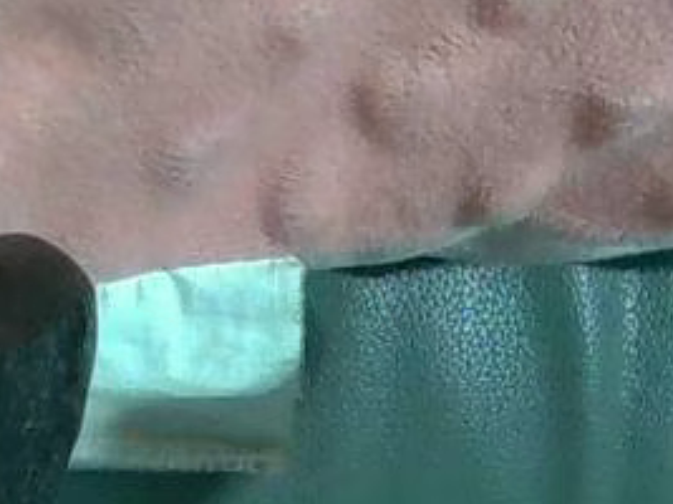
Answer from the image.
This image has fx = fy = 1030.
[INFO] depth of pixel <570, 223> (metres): 0.128
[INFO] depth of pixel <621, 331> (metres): 0.185
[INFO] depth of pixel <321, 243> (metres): 0.131
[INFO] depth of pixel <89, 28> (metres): 0.109
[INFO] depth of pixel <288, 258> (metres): 0.134
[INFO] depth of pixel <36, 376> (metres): 0.087
